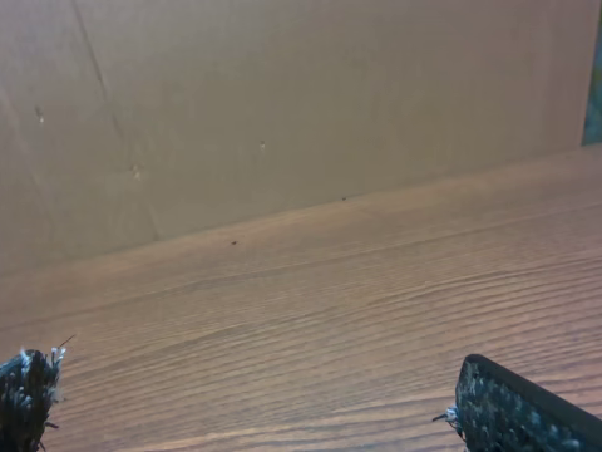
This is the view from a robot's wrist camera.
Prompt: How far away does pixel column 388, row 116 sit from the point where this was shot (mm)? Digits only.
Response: 595

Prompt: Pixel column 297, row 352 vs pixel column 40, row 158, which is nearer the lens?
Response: pixel column 297, row 352

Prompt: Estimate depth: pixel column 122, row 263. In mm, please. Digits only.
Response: 581

